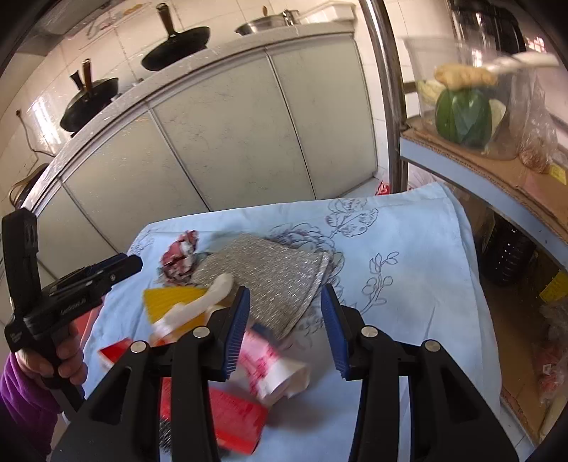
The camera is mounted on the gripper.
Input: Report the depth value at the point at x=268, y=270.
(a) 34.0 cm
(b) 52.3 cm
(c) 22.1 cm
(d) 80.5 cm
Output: c
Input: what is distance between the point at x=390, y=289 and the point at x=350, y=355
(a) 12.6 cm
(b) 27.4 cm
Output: a
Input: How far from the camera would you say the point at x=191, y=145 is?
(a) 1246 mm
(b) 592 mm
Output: b
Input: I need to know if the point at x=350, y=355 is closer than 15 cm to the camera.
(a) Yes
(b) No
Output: a
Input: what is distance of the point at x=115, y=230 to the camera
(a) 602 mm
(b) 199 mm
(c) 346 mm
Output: a
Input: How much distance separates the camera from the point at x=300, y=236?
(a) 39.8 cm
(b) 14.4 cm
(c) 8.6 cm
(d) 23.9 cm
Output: d
